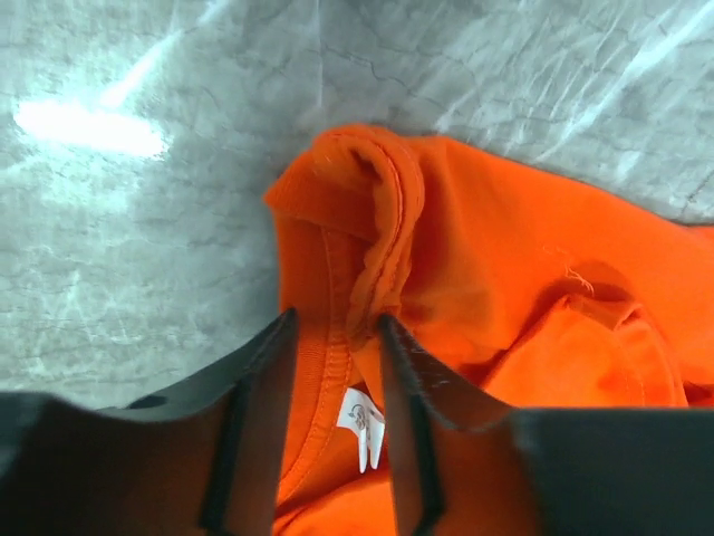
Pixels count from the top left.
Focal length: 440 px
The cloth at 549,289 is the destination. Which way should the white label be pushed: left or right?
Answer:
right
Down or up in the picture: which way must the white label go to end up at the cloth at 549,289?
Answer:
up
